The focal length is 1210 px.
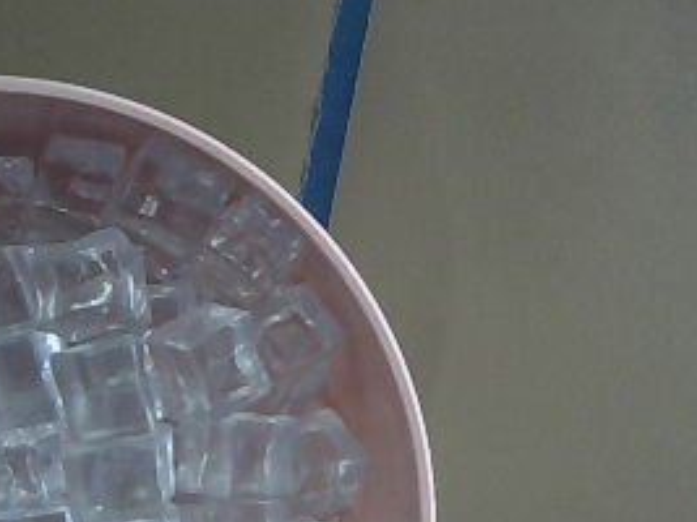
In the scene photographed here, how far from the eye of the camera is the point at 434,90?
36.3 centimetres

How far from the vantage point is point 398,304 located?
1.217ft

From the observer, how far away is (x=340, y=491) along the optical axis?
13.02 inches

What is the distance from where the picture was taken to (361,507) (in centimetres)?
32.9

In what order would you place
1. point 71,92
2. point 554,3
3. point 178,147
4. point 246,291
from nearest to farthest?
point 71,92 < point 178,147 < point 246,291 < point 554,3

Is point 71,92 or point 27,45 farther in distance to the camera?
point 27,45

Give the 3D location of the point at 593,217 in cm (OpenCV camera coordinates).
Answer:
(7.5, -1.3, 36.7)

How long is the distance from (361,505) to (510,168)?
0.111m

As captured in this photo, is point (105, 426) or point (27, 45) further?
point (27, 45)

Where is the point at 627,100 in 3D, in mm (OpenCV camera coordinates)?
(85, -49, 363)

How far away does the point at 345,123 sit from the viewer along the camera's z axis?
0.365 m

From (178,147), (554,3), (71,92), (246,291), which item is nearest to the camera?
(71,92)

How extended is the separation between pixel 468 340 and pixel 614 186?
65mm

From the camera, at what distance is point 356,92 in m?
0.364

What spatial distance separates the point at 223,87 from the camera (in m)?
0.364

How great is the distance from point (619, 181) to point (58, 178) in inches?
6.52

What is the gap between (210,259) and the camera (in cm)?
30.8

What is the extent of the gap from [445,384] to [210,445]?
8.5 centimetres

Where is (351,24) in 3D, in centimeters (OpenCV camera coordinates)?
(0.1, -7.2, 36.2)

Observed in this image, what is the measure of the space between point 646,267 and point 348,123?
0.332 ft

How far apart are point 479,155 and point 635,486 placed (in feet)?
0.372

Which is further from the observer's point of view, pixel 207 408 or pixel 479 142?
pixel 479 142

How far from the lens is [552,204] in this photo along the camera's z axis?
14.42 inches
